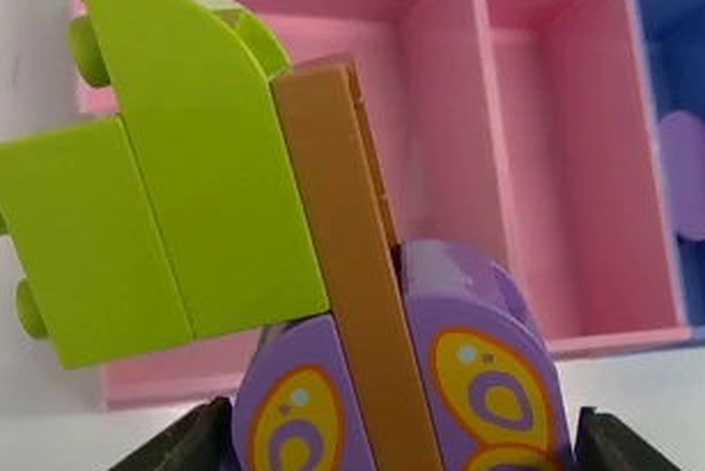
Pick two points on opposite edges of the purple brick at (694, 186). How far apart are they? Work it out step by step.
Actual size ~ 6.3 cm
Endpoints: (683, 111), (702, 239)
Size in pixels = sqrt((702 - 683)**2 + (239 - 111)**2) = 129 px
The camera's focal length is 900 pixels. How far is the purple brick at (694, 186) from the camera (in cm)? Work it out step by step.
Distance = focal length * actual size / size in pixels = 900 * 6.3 / 129 = 44.0 cm
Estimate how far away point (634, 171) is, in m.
0.386
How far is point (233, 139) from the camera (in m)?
0.115
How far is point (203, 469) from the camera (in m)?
0.123
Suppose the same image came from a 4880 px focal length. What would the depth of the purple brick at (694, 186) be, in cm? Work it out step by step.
Distance = focal length * actual size / size in pixels = 4880 * 6.3 / 129 = 238.3 cm
